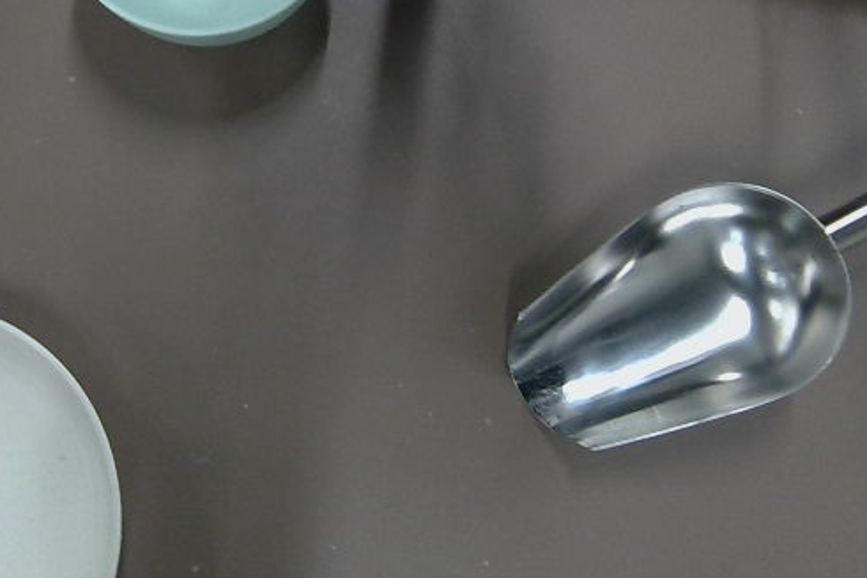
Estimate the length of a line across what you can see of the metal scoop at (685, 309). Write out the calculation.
Physical size: about 15.0 cm
Edge pixels: (509, 361), (843, 263)
Apparent size = sqrt((843 - 509)^2 + (361 - 263)^2) = 348 px
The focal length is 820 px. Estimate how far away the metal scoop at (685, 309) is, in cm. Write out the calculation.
Depth = focal length * physical size / apparent size = 820 * 15.0 / 348 = 35.3 cm
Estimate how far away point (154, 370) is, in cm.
39.8
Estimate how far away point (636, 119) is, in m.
0.418
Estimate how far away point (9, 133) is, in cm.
42.2
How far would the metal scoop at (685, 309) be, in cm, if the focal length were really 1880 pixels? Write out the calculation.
Depth = focal length * physical size / apparent size = 1880 * 15.0 / 348 = 81.0 cm
